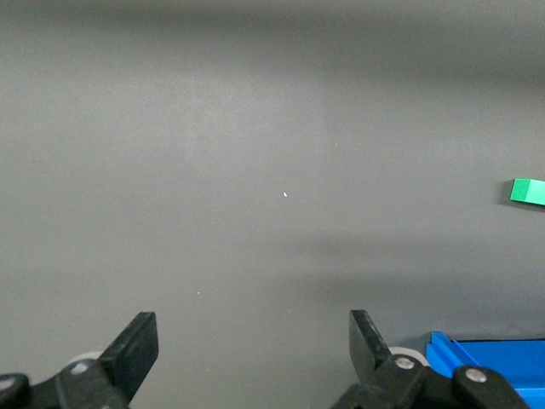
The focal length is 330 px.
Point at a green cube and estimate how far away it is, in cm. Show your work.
Pixel: (527, 191)
Opposite edges: (526, 202), (530, 179)
Size in pixels = √((530 - 526)² + (202 - 179)²) = 23 px
True size ≈ 3.6 cm
Depth = focal length · true size / size in pixels = 330 · 3.6 / 23 = 51.7 cm
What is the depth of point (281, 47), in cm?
51.0
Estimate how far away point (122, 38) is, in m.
0.51
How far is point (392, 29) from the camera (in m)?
0.50
